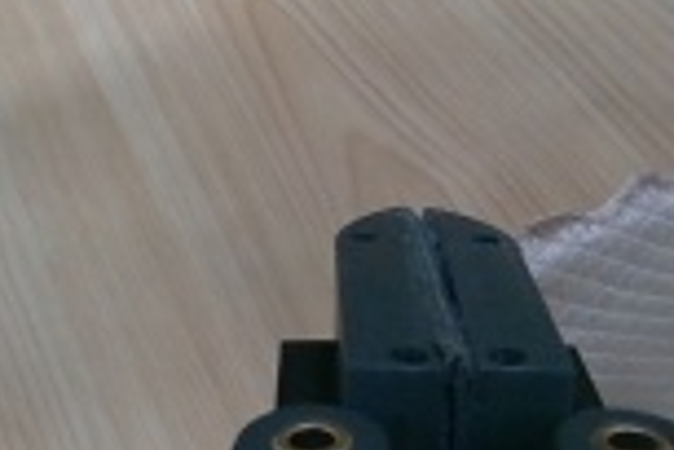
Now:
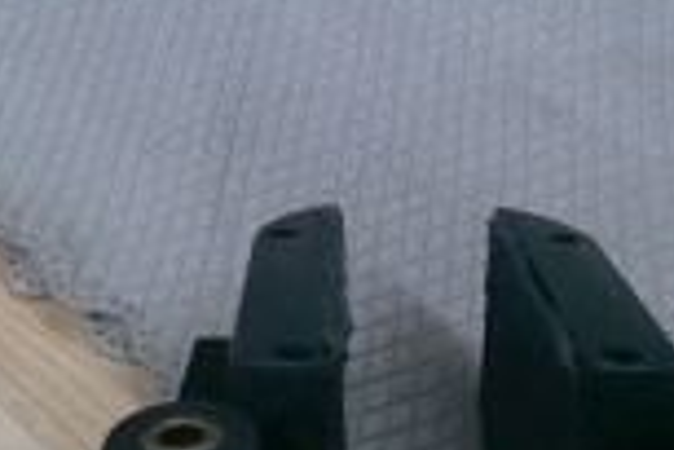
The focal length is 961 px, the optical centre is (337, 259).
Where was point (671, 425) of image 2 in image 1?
on the gripper
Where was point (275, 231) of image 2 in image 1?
on the gripper
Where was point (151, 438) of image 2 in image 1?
on the gripper
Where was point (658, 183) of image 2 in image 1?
out of view
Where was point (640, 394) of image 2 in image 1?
on the gripper
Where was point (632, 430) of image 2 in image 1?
on the gripper
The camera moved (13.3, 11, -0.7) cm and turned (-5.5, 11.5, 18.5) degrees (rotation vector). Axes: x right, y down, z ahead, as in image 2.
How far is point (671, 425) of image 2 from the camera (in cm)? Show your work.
Match in image 1: it moves with the camera, so can't triangulate
Depth by eye ~ 6.9 cm
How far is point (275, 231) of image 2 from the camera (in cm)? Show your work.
Match in image 1: it moves with the camera, so can't triangulate
Depth by eye ~ 9.5 cm
